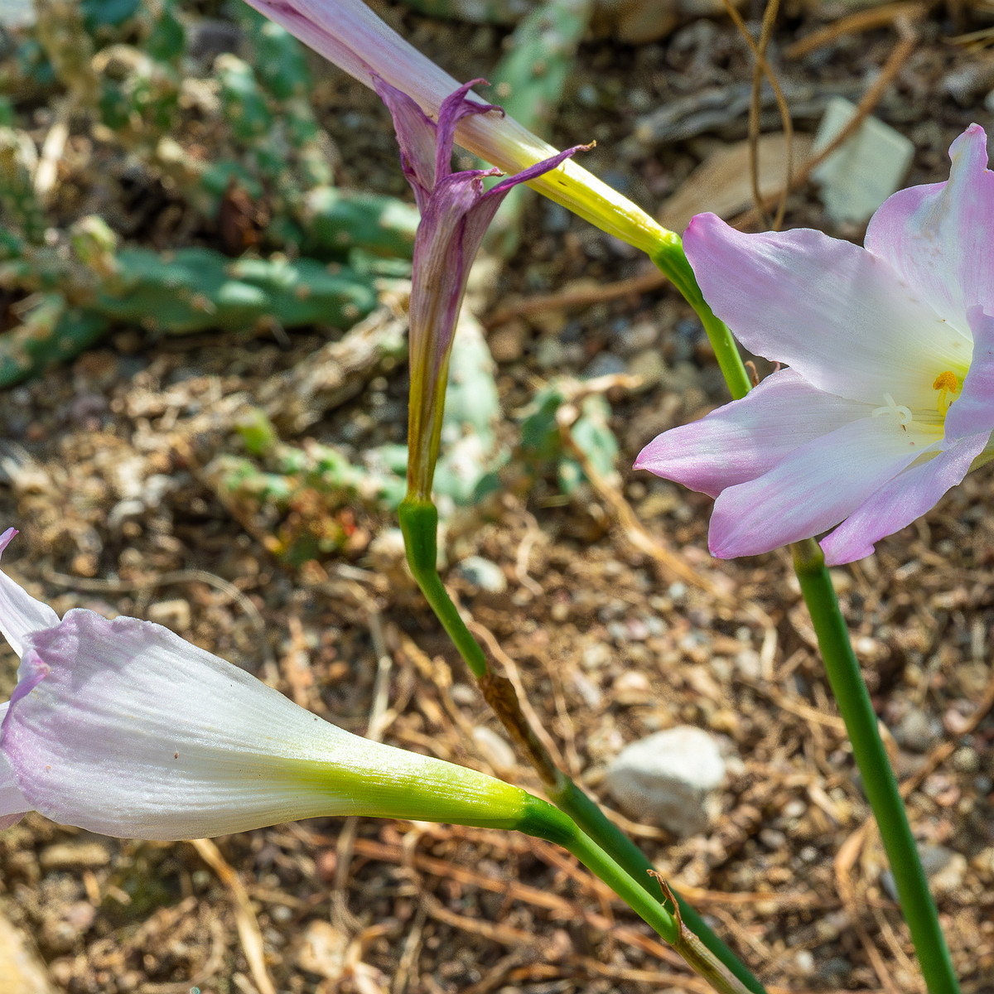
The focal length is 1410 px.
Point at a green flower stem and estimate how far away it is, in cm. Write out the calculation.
Position in the image: (431, 581)
Edge pixels: (406, 498), (477, 679)
Apparent size = √((477 - 406)² + (679 - 498)²) = 194 px
Actual size ≈ 3.7 cm
Distance = focal length × actual size / apparent size = 1410 × 3.7 / 194 = 26.9 cm
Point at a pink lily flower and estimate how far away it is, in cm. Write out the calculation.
Position in the image: (442, 250)
Edge pixels: (422, 498), (460, 86)
Apparent size = √((460 - 422)² + (498 - 86)²) = 414 px
Actual size ≈ 7.6 cm
Distance = focal length × actual size / apparent size = 1410 × 7.6 / 414 = 25.9 cm
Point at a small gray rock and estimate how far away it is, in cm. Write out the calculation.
Position in the image: (670, 779)
Edge pixels: (605, 779), (724, 779)
Apparent size = 724 - 605 = 119 px
Actual size ≈ 4.2 cm
Distance = focal length × actual size / apparent size = 1410 × 4.2 / 119 = 49.8 cm
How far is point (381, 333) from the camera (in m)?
0.670
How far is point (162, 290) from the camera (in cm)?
68.3
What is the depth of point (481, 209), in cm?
25.7
